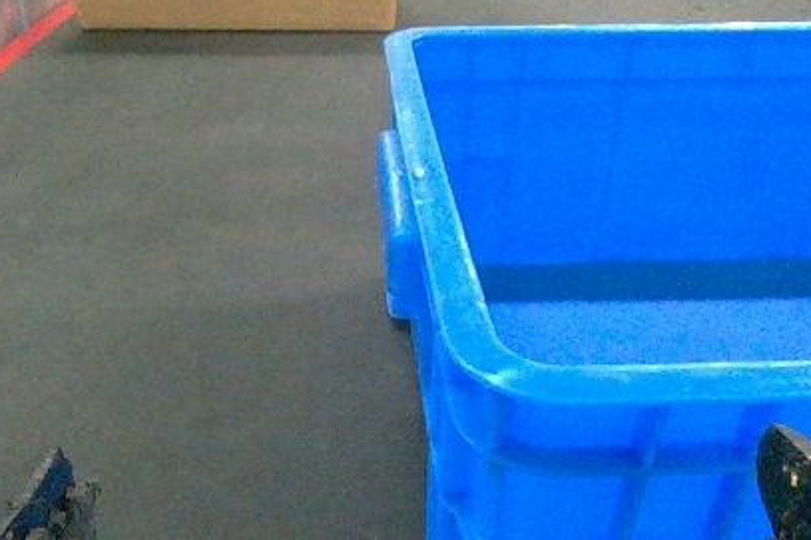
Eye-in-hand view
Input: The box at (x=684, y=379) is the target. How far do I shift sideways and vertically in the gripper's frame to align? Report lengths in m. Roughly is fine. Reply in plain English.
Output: In gripper coordinates, pointing the fingers straight at the box at (x=684, y=379) calls for a shift of 0.08 m right and 0.05 m down.
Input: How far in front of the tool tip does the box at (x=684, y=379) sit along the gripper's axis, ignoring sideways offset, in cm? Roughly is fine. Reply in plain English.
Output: The remaining forward travel before the fingers are even with the box at (x=684, y=379) is 9 cm.
